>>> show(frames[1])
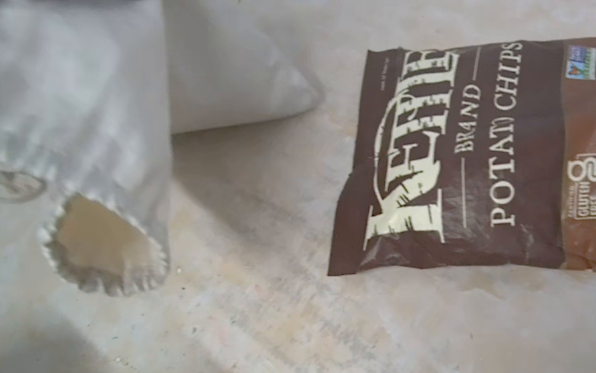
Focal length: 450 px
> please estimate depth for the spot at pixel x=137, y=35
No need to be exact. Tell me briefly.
It's 222 mm away.
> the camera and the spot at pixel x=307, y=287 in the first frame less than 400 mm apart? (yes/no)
Yes.
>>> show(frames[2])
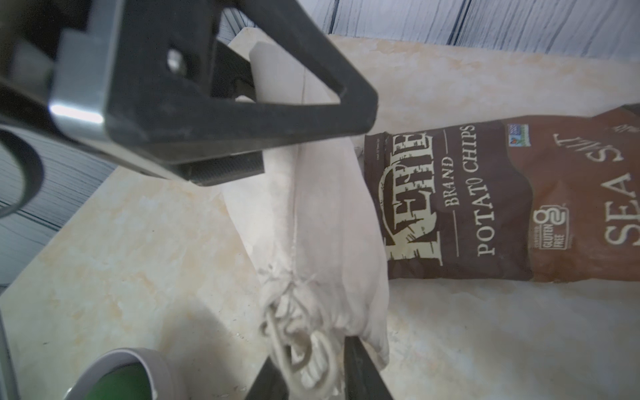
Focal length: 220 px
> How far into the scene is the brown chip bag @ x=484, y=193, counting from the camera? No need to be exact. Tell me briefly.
About 187 mm.
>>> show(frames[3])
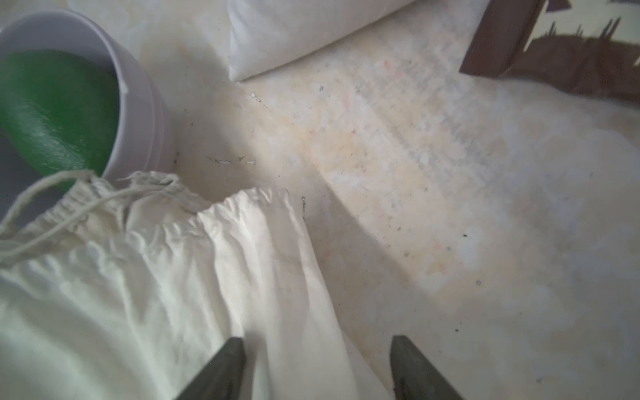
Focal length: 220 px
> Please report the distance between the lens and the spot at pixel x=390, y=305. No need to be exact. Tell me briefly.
About 145 mm.
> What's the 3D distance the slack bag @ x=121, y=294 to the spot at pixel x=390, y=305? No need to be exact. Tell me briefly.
It's about 140 mm.
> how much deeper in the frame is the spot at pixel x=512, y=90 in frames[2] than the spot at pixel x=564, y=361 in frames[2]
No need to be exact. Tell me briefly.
The spot at pixel x=512, y=90 in frames[2] is farther by 97 mm.
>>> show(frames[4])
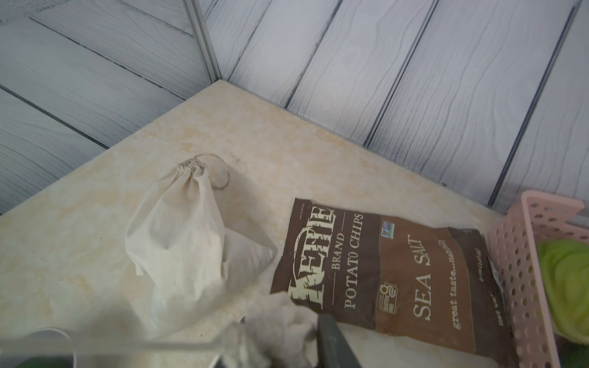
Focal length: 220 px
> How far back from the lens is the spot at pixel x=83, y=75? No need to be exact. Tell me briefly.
About 472 mm from the camera.
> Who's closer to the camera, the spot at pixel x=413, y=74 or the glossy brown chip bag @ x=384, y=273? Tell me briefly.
The glossy brown chip bag @ x=384, y=273 is closer.
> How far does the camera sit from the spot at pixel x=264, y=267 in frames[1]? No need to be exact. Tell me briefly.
That's 298 mm.
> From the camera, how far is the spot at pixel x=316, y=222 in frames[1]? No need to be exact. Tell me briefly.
301 mm from the camera.
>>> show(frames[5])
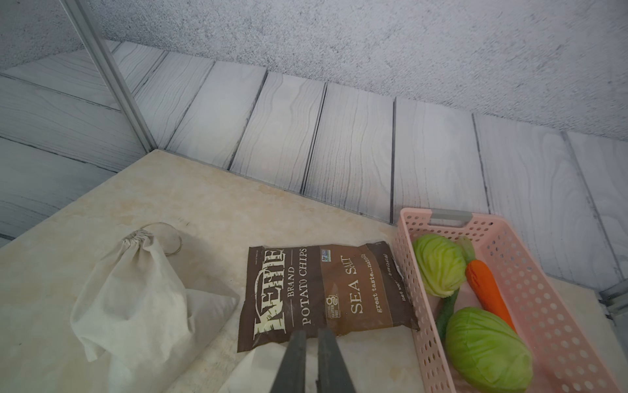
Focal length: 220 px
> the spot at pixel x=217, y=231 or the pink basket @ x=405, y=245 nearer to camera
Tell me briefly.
The pink basket @ x=405, y=245, I think.
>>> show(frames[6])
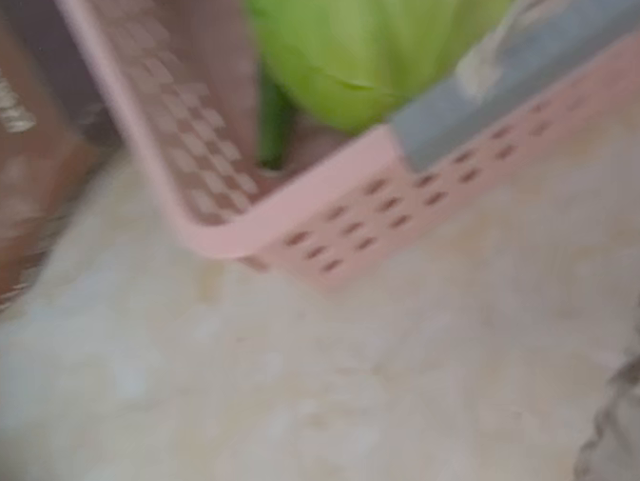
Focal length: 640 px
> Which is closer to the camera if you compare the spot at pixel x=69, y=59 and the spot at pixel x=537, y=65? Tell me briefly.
The nearer one is the spot at pixel x=537, y=65.
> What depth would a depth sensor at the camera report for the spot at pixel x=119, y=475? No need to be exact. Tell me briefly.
The spot at pixel x=119, y=475 sits about 277 mm away.
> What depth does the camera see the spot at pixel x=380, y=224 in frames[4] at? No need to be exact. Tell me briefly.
Approximately 335 mm.
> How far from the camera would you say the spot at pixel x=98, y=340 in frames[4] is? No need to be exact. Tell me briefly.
Around 281 mm.
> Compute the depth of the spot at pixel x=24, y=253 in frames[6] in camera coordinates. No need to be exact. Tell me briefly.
It's 301 mm away.
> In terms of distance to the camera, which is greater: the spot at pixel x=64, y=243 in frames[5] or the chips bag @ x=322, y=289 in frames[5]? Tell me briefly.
Farther: the spot at pixel x=64, y=243 in frames[5]
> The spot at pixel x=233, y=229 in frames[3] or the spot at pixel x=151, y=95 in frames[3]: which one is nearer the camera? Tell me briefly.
the spot at pixel x=233, y=229 in frames[3]
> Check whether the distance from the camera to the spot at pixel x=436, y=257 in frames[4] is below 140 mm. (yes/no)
No.
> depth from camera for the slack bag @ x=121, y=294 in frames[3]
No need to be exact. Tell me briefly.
It's about 90 mm away.
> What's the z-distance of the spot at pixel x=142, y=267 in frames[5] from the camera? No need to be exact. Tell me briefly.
294 mm, roughly.
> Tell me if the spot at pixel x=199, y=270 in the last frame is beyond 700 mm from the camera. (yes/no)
No.
